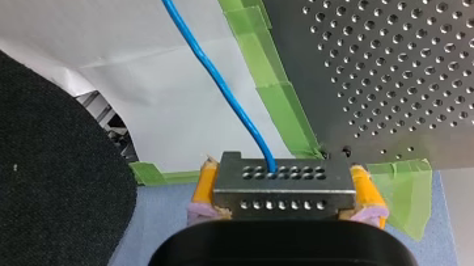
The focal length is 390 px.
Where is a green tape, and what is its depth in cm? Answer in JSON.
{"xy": [401, 177], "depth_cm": 47.6}
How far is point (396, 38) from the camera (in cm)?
35.9
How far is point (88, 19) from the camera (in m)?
0.466
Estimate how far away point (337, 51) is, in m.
0.386
